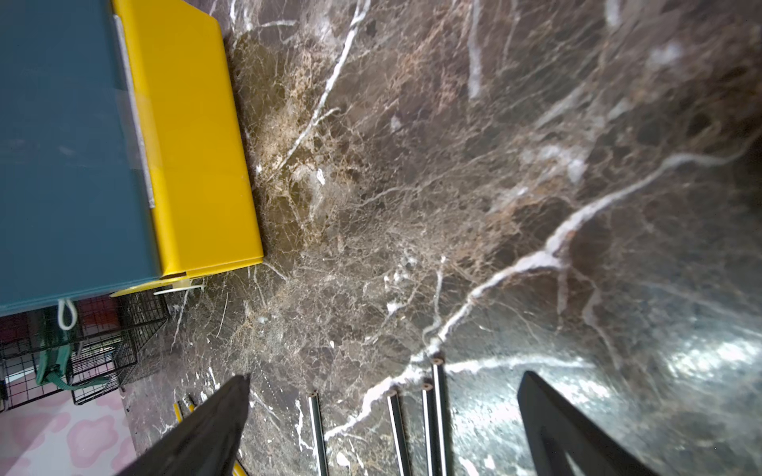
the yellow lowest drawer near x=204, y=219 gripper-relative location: Left by 13.1 centimetres; up by 1.1 centimetres; forward by 12.0 centimetres
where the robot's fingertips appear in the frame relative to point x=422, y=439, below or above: Above
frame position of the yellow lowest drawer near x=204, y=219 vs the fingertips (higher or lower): Higher
